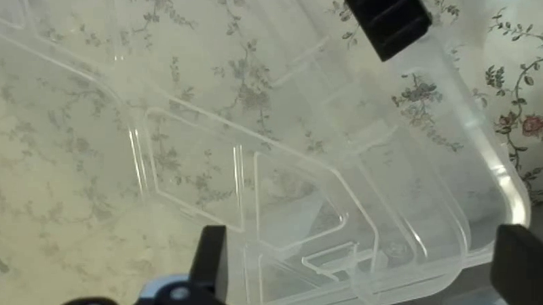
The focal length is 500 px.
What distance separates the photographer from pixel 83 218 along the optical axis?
84.8cm

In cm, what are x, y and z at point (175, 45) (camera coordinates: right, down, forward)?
(-12.0, -13.2, 62.7)

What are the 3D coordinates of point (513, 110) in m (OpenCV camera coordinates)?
(0.237, -0.041, 0.493)

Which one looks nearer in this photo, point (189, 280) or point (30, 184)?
point (189, 280)

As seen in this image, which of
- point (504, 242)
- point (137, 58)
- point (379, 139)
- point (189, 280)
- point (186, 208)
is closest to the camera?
point (189, 280)

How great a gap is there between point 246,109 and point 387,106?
177 millimetres

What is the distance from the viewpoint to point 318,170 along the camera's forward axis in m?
0.62

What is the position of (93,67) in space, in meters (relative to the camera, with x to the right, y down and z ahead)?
(-0.246, -0.117, 0.694)

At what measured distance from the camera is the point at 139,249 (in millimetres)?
828

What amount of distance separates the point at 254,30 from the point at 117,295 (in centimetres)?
58.9

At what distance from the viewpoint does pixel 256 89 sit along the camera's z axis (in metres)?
0.61

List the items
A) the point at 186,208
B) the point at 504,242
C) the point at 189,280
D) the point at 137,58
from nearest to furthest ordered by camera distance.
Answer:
the point at 189,280 < the point at 504,242 < the point at 137,58 < the point at 186,208

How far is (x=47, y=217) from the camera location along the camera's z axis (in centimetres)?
88.8

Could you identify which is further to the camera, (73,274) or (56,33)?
(73,274)

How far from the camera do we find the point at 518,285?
0.470ft

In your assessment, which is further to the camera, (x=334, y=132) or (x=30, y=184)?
(x=30, y=184)

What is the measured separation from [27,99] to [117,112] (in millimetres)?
168

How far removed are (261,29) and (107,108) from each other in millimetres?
276

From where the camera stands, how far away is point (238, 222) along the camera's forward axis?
2.354 ft

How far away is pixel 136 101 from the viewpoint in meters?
0.69

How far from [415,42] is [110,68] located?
52.9 centimetres

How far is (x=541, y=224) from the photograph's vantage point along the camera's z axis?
49.6 cm

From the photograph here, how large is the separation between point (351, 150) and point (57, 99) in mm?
449
